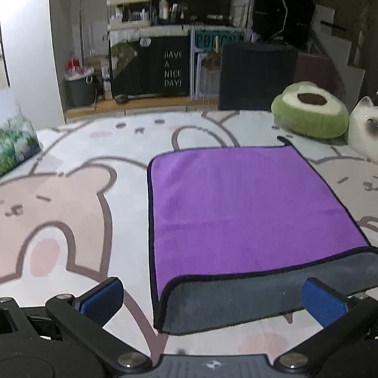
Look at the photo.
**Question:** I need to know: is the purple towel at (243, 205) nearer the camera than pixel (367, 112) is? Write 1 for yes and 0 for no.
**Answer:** 1

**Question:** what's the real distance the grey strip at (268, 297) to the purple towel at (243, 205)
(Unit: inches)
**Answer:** 5.9

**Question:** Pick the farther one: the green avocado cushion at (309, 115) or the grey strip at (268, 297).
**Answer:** green avocado cushion

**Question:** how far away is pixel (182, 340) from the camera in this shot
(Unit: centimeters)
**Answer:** 23.1

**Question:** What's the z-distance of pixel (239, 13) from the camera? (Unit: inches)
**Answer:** 72.4

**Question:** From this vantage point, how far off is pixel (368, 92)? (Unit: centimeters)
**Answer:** 252.0

